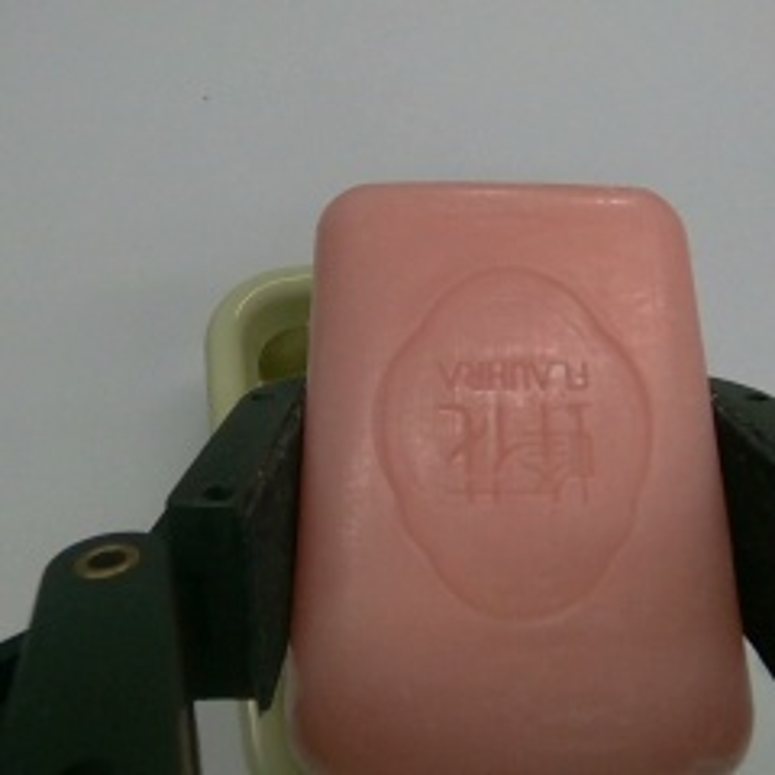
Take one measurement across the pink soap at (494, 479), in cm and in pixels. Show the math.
True size ≈ 4.8 cm
Edge pixels: (305, 479), (718, 479)
Size in the image = 718 − 305 = 413 px
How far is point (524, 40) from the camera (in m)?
0.266
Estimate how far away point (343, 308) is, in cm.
8.6
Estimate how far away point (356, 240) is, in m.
0.089
